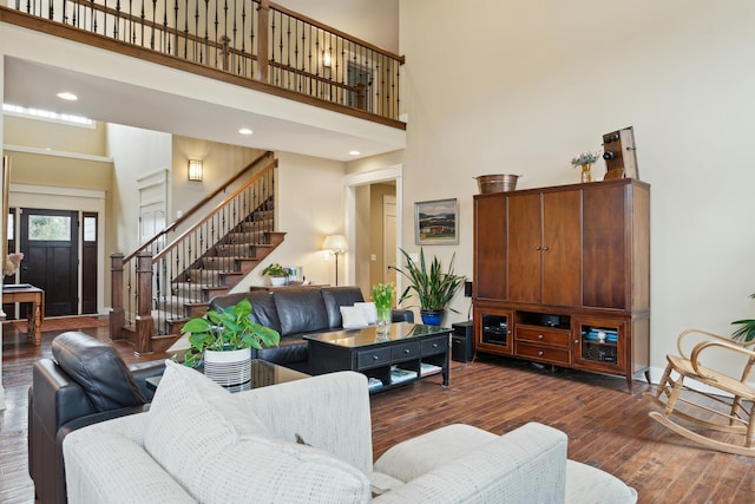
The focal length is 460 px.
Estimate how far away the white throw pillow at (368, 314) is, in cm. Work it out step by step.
Opposite edges: (358, 302), (375, 324)
Physical size ~ 29.5 cm
Apparent size = sqrt((375 - 358)**2 + (324 - 302)**2) = 28 px
Depth = focal length * physical size / apparent size = 460 * 29.5 / 28 = 484.6 cm
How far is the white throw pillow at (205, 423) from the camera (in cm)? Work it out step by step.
Opposite edges: (166, 360), (260, 436)
Physical size ~ 27.6 cm
Apparent size = sqrt((260 - 166)**2 + (436 - 360)**2) = 121 px
Depth = focal length * physical size / apparent size = 460 * 27.6 / 121 = 104.9 cm
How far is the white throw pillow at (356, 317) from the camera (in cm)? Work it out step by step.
Opposite edges: (341, 317), (367, 317)
Physical size ~ 26.7 cm
Apparent size = 367 - 341 = 26 px
Depth = focal length * physical size / apparent size = 460 * 26.7 / 26 = 472.4 cm
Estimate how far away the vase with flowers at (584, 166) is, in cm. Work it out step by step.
Opposite edges: (585, 151), (585, 182)
Physical size ~ 30.6 cm
Apparent size = 182 - 151 = 31 px
Depth = focal length * physical size / apparent size = 460 * 30.6 / 31 = 454.1 cm
